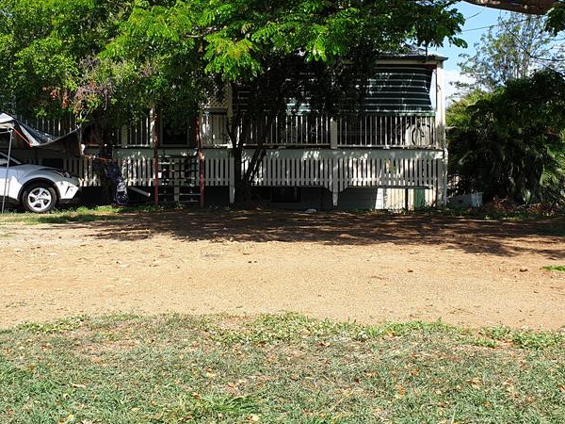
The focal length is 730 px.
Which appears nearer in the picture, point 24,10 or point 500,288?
point 500,288

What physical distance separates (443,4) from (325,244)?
385 centimetres

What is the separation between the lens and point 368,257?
8161 mm

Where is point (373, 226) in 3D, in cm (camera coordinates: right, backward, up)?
(149, -1240, -23)

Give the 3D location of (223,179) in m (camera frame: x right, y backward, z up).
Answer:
(-1.36, -16.78, 0.75)

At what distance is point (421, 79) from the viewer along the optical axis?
18.9 meters

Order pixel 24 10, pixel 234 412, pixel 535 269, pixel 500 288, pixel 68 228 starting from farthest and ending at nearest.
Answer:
pixel 24 10 > pixel 68 228 > pixel 535 269 > pixel 500 288 > pixel 234 412

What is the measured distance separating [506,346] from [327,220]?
875cm

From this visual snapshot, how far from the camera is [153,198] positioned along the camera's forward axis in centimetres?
1714

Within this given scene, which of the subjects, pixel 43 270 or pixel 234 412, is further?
pixel 43 270

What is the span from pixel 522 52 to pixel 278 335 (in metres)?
37.3

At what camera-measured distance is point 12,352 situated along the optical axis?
13.2 feet

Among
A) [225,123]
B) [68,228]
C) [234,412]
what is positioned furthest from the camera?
[225,123]

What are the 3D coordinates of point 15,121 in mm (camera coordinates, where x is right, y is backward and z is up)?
(-5359, -14103, 1814)

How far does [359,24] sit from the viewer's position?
903 centimetres

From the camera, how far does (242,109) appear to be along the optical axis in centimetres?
1669

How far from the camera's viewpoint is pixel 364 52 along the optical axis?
15405mm

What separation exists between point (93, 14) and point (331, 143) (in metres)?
7.48

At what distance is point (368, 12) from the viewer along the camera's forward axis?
9481 mm

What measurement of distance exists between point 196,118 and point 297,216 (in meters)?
3.57

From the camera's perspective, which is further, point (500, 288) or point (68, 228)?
point (68, 228)

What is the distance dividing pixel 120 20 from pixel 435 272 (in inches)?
276

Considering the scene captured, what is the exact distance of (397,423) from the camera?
130 inches
